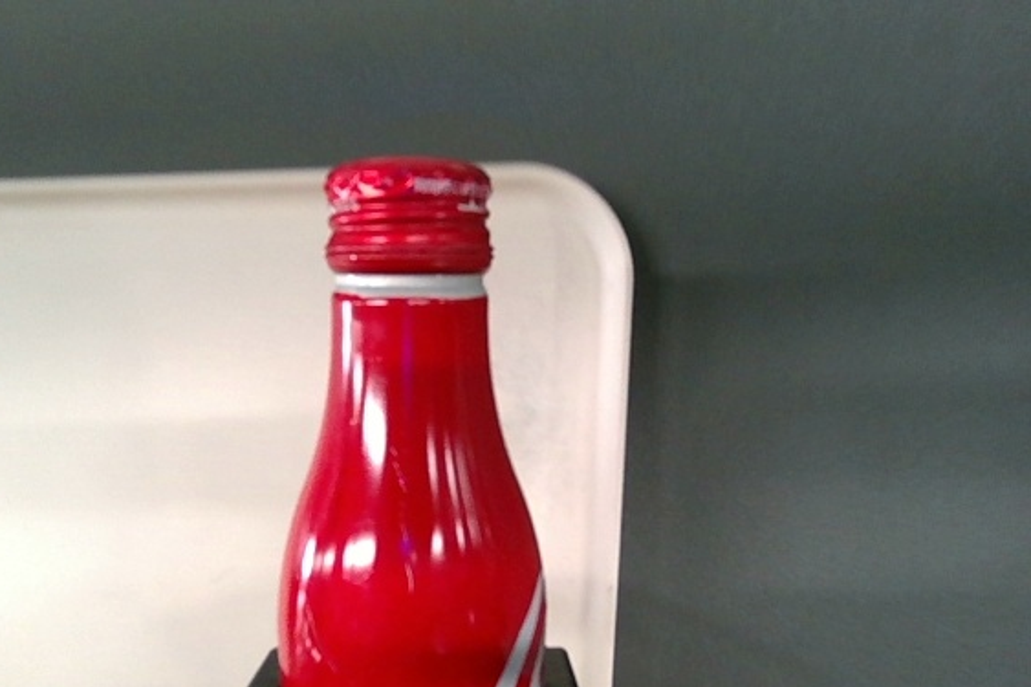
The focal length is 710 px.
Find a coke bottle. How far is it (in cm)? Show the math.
Position in the image: (411, 609)
Endpoints: (295, 518), (528, 518)
Apparent size = 528 − 295 = 233 px
True size ≈ 4.0 cm
Distance = focal length × true size / apparent size = 710 × 4.0 / 233 = 12.2 cm
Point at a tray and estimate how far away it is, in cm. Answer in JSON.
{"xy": [92, 352], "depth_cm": 25.9}
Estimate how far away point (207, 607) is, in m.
0.262
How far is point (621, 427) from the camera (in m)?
0.229
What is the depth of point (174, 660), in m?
0.268
